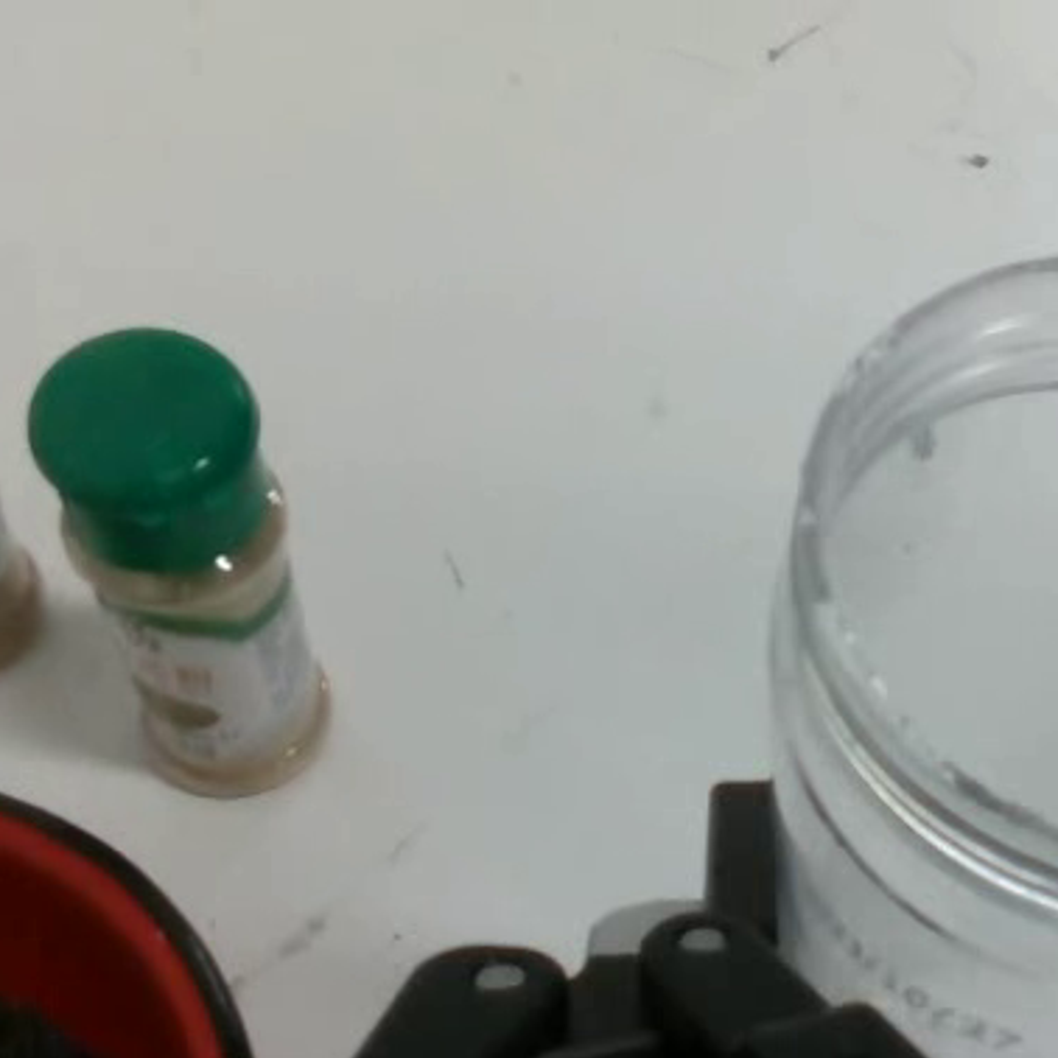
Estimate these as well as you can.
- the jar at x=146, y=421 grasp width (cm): 3
